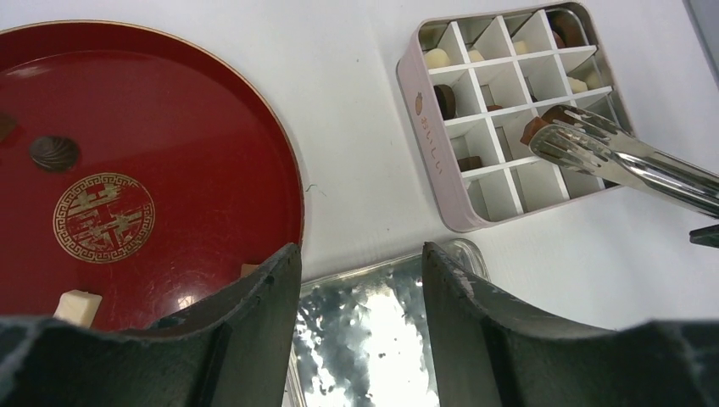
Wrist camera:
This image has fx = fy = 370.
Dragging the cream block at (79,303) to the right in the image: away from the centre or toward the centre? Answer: toward the centre
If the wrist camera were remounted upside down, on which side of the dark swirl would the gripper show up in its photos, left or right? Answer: left
